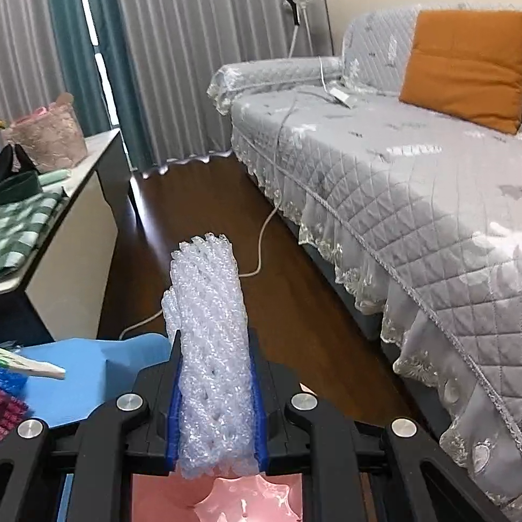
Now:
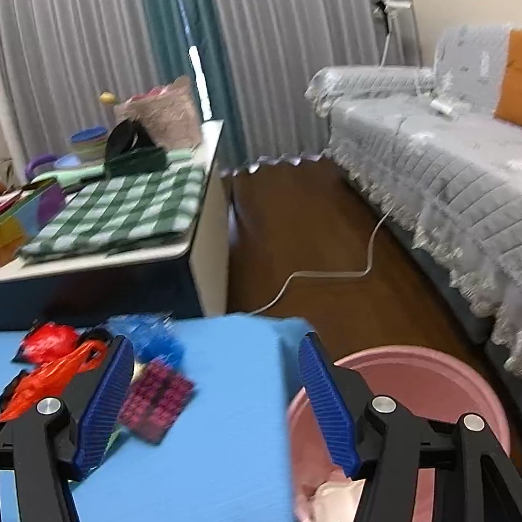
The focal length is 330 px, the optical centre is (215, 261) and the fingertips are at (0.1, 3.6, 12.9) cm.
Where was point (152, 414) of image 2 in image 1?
out of view
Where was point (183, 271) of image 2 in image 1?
[21, 302]
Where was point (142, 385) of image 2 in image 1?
out of view
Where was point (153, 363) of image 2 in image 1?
out of view
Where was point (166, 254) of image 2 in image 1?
[2, 289]
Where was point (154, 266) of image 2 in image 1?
out of view
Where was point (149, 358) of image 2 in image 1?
out of view
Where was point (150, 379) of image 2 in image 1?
out of view
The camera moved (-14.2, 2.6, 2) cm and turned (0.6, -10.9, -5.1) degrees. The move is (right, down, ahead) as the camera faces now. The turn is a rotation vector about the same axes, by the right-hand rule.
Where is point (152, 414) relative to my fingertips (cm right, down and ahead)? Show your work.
Match in image 1: out of view, so can't triangulate
Depth: about 28.8 cm
Right of the camera: about -6.0 cm
Down from the camera: about 14.7 cm
From the fingertips = (right, down, depth) - fingertips = (-6.0, 14.7, 28.8) - (0.1, 3.6, 12.9) = (-6.1, 11.1, 15.9) cm
Is that point where the fingertips would close? no
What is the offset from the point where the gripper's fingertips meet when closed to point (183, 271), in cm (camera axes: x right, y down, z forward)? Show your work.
Match in image 1: (21, 302)
Lens distortion: too large to triangulate
Depth: about 38.7 cm
Right of the camera = (x - centre x) * depth / focal length = (183 - 215) * 38.7 / 330 = -3.8 cm
Down from the camera = (y - centre y) * depth / focal length = (271 - 261) * 38.7 / 330 = 1.2 cm
From the fingertips = (right, down, depth) - fingertips = (-3.8, 1.2, 38.7) - (0.1, 3.6, 12.9) = (-3.9, -2.4, 25.8) cm
Is that point where the fingertips would close? no
